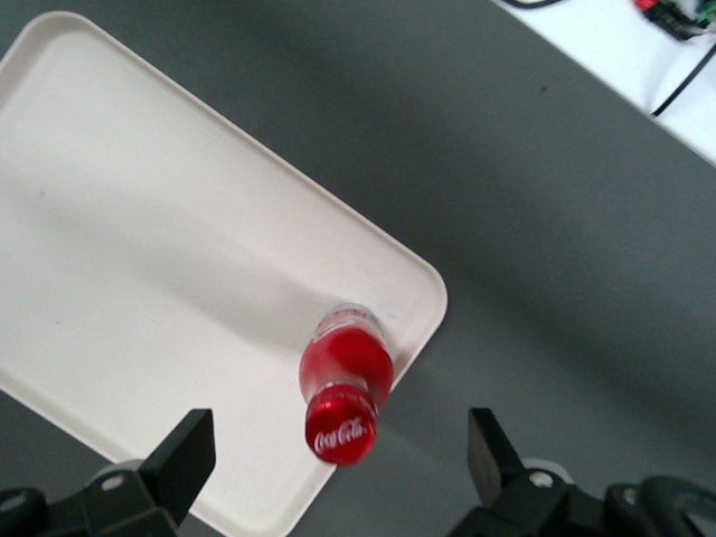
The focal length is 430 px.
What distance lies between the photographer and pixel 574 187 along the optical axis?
0.351m

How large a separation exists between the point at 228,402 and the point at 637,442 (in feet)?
1.131

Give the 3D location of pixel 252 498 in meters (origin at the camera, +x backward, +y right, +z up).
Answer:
(-0.348, -0.090, -0.187)

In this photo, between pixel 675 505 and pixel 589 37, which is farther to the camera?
pixel 589 37

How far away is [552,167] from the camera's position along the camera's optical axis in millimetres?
349

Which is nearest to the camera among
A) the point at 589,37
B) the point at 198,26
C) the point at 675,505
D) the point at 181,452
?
the point at 675,505

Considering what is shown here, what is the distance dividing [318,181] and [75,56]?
0.680 feet

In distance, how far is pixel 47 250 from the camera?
0.331 meters

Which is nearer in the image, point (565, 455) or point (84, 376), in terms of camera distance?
point (84, 376)

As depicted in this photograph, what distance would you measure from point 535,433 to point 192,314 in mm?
297

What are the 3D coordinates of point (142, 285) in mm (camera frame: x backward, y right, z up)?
(-336, -173, -13)

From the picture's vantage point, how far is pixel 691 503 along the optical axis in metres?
0.090

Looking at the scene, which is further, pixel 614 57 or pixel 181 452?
pixel 614 57

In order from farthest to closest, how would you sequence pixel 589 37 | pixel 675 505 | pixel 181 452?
1. pixel 589 37
2. pixel 181 452
3. pixel 675 505

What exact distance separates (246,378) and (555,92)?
1.113 ft

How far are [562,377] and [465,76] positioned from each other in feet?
0.850

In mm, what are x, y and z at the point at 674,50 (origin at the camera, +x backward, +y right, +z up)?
(-358, 261, 183)

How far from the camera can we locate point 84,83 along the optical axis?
1.073 ft

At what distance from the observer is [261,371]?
0.344 meters

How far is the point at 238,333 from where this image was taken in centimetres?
34.1

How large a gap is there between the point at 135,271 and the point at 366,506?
0.875ft

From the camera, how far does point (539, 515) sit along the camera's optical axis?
0.082 meters

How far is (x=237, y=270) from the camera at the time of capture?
33.9cm
